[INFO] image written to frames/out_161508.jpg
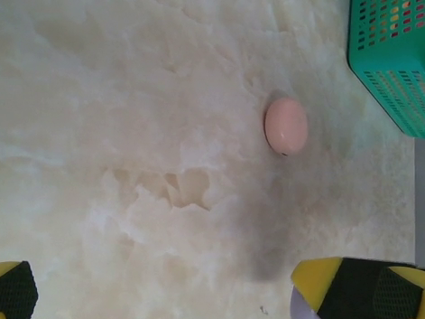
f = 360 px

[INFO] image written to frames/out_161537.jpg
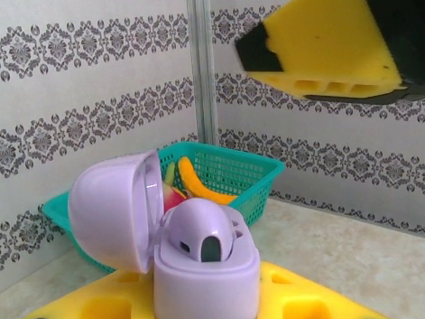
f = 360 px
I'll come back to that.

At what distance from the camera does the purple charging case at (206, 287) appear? Approx. 6.2 centimetres
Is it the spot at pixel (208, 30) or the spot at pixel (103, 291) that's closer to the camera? The spot at pixel (103, 291)
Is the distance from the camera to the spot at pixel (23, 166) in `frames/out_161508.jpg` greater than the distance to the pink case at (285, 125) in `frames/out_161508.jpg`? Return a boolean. False
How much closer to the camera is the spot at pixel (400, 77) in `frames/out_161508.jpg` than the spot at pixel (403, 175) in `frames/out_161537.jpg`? 22.7 centimetres
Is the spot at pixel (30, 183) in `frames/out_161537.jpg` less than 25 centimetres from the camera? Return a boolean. False
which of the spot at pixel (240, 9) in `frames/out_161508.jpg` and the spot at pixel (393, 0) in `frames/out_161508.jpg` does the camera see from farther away The spot at pixel (393, 0) in `frames/out_161508.jpg`
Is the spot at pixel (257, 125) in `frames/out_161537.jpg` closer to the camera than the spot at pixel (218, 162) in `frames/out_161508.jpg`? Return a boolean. False
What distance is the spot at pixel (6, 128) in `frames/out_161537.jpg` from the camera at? Approx. 49.7 centimetres
